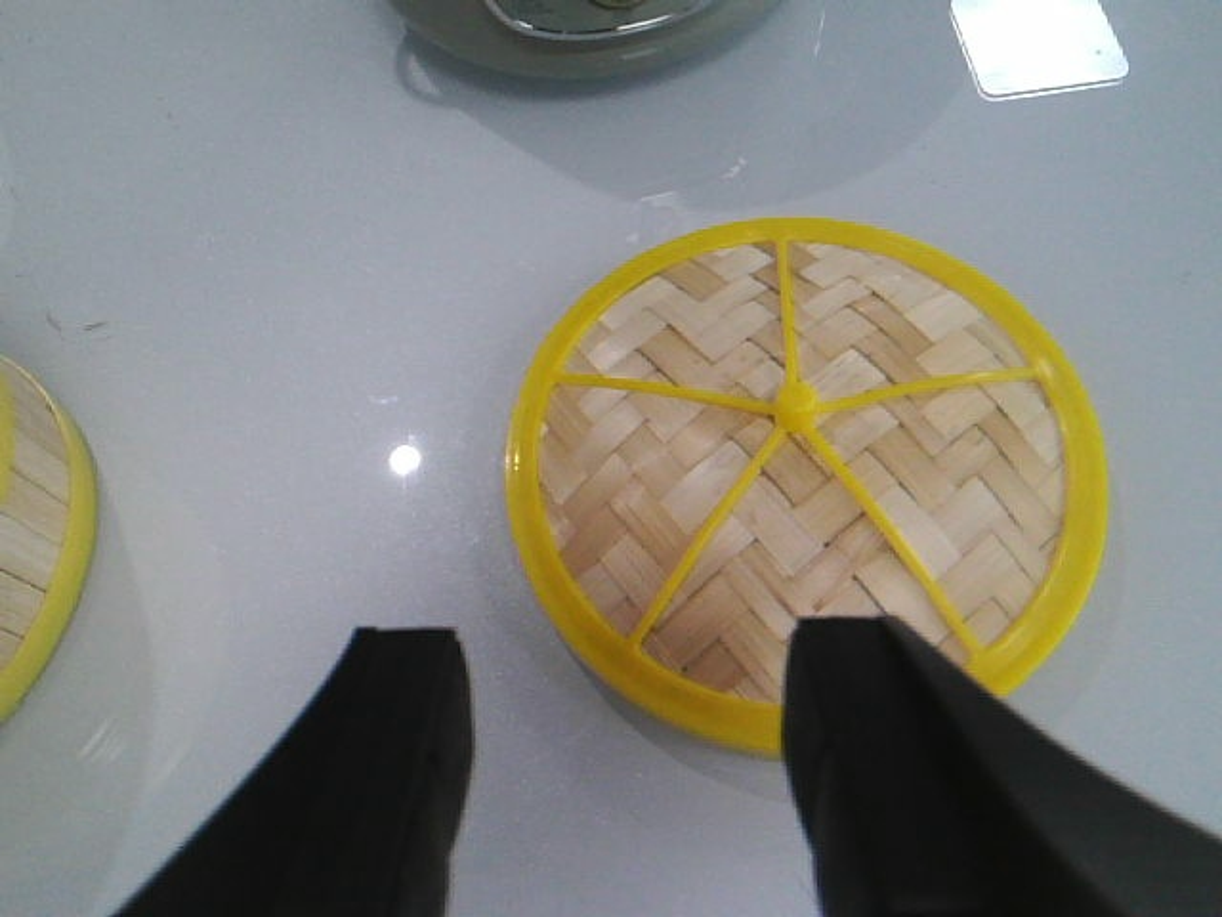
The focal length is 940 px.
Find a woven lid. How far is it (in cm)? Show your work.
Location: (787, 421)
Edge pixels: (522, 549), (1084, 399)
Size in the image = √((1084 − 522)² + (549 − 399)²) = 582 px
True size ≈ 21.5 cm
Distance = focal length × true size / size in the image = 940 × 21.5 / 582 = 34.7 cm
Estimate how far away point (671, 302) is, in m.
0.381
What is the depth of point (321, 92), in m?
0.503
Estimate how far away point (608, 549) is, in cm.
33.4
